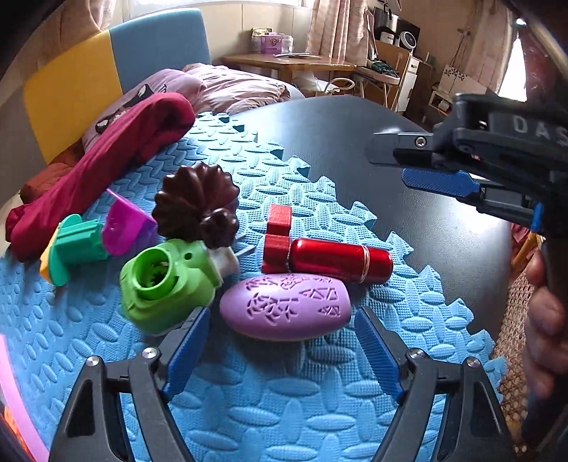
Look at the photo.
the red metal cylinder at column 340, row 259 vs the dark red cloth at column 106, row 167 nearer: The red metal cylinder
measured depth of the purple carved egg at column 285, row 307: 0.108 meters
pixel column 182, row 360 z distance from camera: 0.073 meters
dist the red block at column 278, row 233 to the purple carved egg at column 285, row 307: 0.048 meters
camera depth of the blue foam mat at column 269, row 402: 0.104 meters
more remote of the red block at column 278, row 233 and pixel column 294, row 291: The red block at column 278, row 233
